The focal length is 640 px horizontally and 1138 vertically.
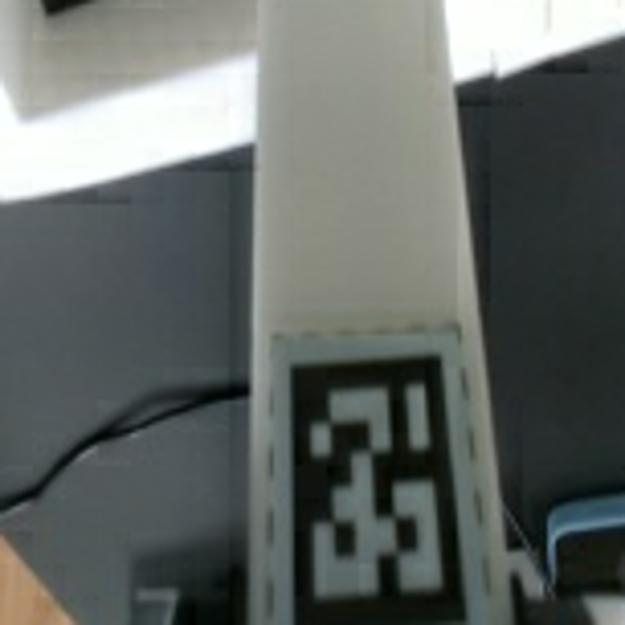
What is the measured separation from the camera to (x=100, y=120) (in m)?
0.214

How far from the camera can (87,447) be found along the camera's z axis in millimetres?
378

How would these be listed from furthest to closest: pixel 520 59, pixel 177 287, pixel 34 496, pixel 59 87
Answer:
pixel 34 496 > pixel 177 287 > pixel 59 87 > pixel 520 59

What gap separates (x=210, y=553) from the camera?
0.438 m

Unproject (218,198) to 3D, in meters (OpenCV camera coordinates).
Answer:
(-0.040, -0.028, 0.276)

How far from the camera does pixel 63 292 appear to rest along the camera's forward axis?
311mm

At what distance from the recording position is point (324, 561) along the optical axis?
0.072 metres

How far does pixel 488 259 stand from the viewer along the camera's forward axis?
28.7 cm

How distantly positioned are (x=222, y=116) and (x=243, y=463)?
0.621 ft

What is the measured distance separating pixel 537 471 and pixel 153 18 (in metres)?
0.264

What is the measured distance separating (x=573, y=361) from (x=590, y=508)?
0.300 feet

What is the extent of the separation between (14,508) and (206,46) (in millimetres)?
284

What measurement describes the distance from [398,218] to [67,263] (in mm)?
250

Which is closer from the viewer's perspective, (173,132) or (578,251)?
(173,132)

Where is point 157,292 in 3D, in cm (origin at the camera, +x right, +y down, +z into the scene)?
(-7.3, -0.5, 30.8)

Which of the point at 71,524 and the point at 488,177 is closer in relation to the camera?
the point at 488,177

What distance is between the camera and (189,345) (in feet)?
1.076

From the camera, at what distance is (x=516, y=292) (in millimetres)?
296

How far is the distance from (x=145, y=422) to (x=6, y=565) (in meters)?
1.973

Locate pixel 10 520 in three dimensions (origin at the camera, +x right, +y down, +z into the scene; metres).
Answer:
(-0.193, 0.075, 0.423)

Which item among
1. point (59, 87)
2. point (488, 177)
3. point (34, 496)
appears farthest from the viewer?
point (34, 496)

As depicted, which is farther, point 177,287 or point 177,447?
point 177,447

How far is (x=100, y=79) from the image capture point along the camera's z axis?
21.5 cm
